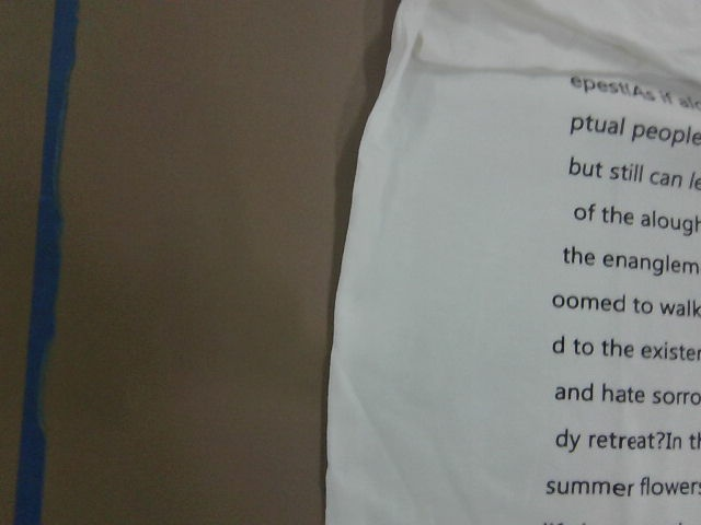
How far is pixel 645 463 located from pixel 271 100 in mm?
246

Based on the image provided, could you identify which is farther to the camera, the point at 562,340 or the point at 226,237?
the point at 562,340

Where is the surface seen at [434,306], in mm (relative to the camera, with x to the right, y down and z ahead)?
(38, 19, 233)

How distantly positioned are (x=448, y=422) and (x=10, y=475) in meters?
0.183

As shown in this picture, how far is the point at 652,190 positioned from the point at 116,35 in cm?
26.3

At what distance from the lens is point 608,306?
0.815 feet

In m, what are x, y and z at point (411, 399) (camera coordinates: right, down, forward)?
(0.027, 0.061, 0.230)

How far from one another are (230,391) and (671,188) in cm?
23.8

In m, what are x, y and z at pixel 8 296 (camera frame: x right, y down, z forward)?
(-0.138, 0.013, 0.204)

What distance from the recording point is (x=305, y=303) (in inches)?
8.85

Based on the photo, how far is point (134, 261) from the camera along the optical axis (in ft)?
0.700

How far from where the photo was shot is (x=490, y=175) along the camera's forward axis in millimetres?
241

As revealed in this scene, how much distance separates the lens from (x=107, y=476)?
0.207 metres

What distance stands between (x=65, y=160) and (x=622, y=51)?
269 millimetres

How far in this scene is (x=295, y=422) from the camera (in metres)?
0.221

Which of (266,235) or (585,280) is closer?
(266,235)

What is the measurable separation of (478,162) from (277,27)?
0.111m

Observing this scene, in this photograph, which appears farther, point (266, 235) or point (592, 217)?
point (592, 217)

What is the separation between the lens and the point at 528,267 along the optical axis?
24.2 centimetres

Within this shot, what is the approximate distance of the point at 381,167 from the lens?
23.0 centimetres

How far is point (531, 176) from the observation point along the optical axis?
245 millimetres
